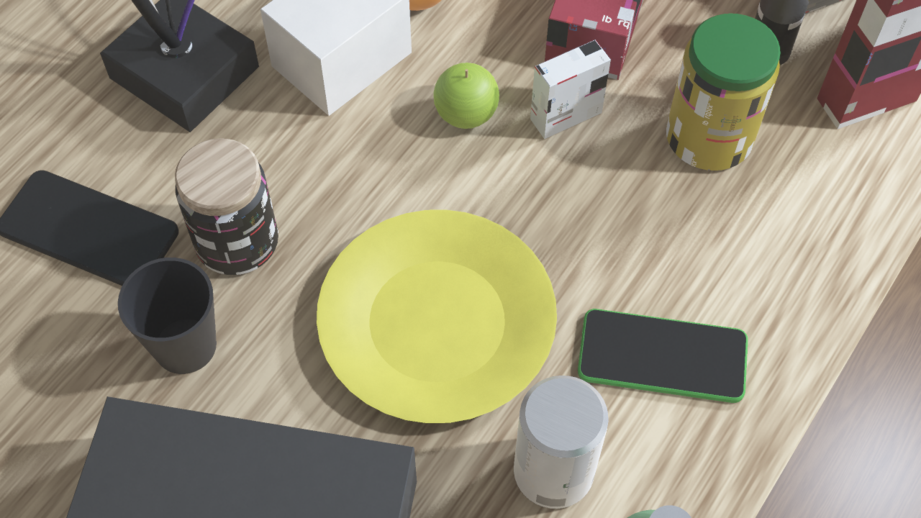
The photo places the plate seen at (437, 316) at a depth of 1128 millimeters.
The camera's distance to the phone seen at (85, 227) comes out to 1167 millimeters.
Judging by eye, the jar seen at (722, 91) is 1106 millimeters from the camera.
